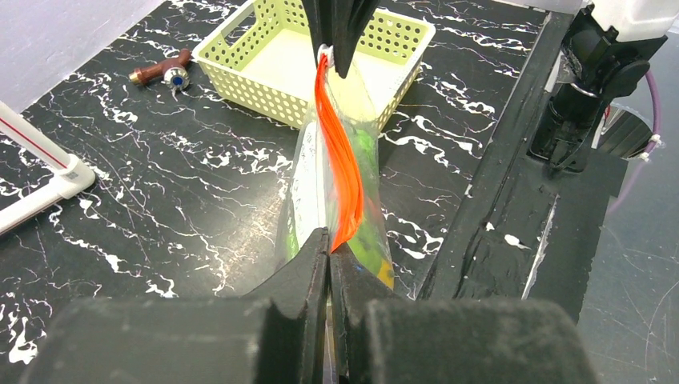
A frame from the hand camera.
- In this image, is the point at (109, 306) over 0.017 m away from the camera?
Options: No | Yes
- Yes
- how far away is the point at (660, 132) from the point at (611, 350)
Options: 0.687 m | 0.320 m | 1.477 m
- 0.320 m
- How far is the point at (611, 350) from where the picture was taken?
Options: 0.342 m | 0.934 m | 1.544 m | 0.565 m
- 0.342 m
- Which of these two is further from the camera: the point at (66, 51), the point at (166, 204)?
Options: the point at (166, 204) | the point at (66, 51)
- the point at (66, 51)
